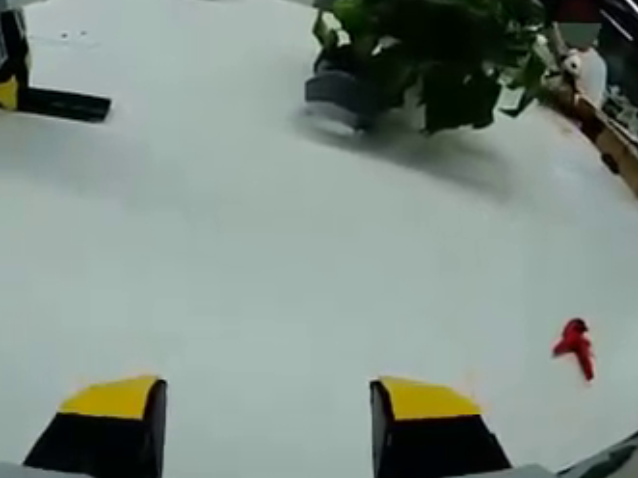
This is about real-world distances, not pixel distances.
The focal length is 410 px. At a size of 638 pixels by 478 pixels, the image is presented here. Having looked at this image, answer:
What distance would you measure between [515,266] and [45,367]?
1.695 feet

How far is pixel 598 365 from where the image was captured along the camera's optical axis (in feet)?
1.385

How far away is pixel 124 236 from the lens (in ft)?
0.998

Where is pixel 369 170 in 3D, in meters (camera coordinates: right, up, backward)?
(0.064, 0.086, -0.509)

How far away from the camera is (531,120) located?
1073 millimetres

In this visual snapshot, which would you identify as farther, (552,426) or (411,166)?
(411,166)

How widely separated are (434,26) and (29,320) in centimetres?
56.4

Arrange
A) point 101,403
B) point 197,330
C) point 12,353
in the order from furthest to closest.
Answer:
1. point 197,330
2. point 12,353
3. point 101,403

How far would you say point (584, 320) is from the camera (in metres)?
0.474

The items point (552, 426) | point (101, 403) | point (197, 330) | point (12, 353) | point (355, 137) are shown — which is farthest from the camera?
point (355, 137)

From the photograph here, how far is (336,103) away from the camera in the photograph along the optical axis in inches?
20.19

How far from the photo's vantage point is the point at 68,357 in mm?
222

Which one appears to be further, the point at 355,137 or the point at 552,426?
the point at 355,137

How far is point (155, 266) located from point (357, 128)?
1.206ft

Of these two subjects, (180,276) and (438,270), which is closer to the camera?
(180,276)

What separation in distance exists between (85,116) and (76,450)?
0.409 metres

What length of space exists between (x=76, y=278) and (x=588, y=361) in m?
0.543

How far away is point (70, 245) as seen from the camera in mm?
276

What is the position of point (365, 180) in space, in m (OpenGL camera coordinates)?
(0.057, 0.071, -0.492)

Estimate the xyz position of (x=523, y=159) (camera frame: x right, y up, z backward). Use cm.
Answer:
(44.5, 16.0, -78.8)

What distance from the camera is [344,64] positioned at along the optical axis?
1.859ft

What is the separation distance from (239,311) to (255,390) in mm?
65

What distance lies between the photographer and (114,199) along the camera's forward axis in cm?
32.4
